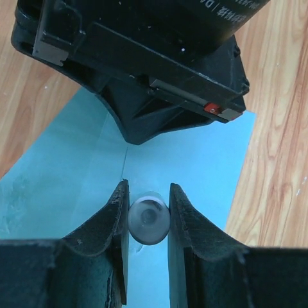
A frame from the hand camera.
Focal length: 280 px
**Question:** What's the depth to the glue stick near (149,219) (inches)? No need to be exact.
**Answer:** Approximately 5in.

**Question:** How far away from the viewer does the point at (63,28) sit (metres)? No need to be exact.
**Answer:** 0.08m, roughly.

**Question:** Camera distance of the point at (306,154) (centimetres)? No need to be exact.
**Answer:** 22cm or so.

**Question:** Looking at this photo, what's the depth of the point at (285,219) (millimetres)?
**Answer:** The depth is 215mm.

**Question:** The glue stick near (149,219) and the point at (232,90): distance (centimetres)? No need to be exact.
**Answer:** Around 6cm, point to point.

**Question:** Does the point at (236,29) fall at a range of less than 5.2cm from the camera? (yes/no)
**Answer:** No.

